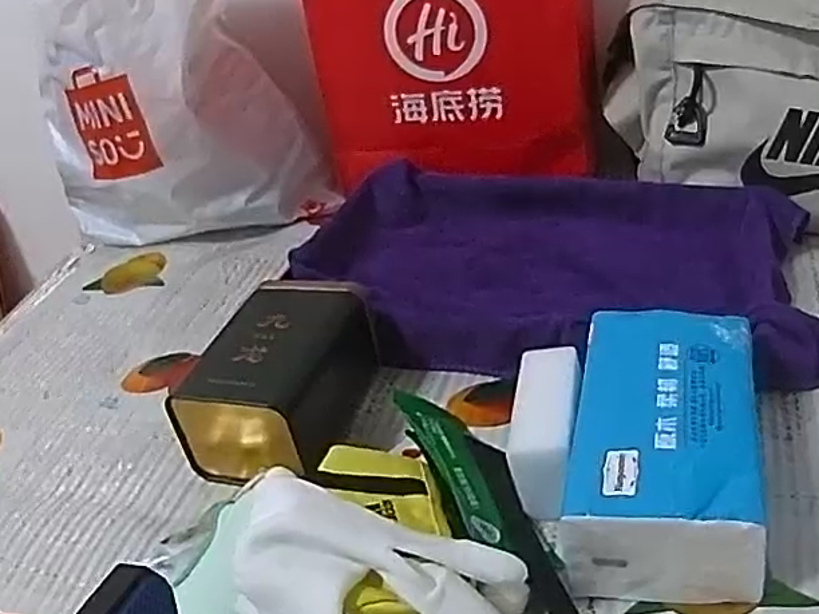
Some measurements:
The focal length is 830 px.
Cropping away the half of the image without the white sponge block near column 546, row 426, which half would be kept, left or right?
right

After rotating the picture half a turn, is the white glove on the right or left of the green packet near column 493, row 499?
right

If the blue tissue pack slides right in the image, does the sideways gap between it and the green packet near column 493, row 499 get smaller?
no

In a mirrored copy of this image, which would be further right, the white glove or the blue tissue pack?
the white glove

